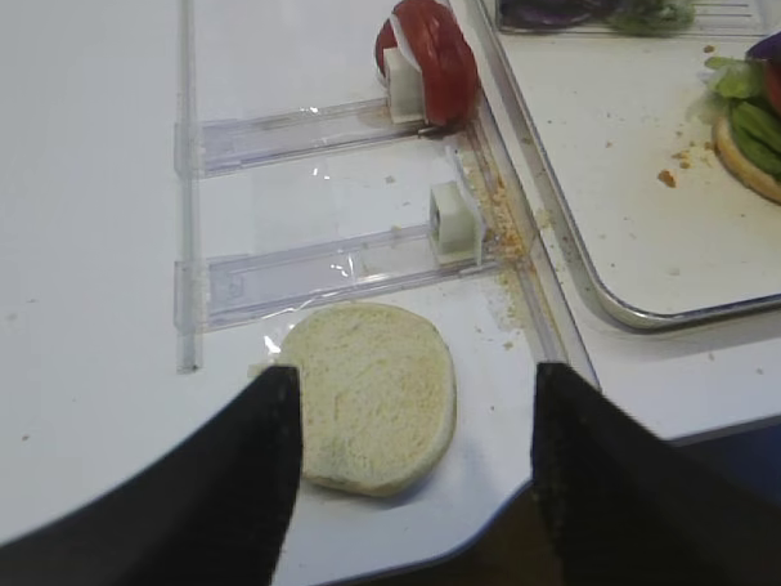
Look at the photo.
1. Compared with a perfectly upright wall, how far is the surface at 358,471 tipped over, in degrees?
89
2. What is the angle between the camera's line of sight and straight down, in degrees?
31
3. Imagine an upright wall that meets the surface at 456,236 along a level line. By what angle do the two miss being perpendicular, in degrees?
86
